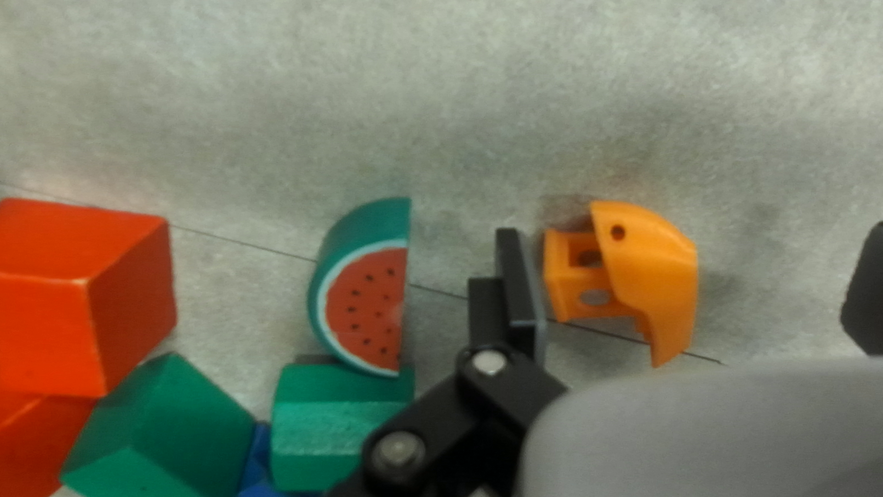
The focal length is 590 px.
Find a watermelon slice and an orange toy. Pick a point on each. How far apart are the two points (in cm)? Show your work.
Watermelon slice: pixel (362, 263), depth: about 15.2 cm
Orange toy: pixel (617, 269), depth: about 15.0 cm
Difference across the image: about 6.5 cm
Depth difference = 15.2 - 15.0 = 0.2 cm
Straight-line distance = sqrt(difference across the image^2 + depth difference^2) = sqrt(6.5^2 + 0.2^2) = 6.5 cm
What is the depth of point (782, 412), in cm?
7.5
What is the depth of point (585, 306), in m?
0.168
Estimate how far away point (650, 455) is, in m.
0.071
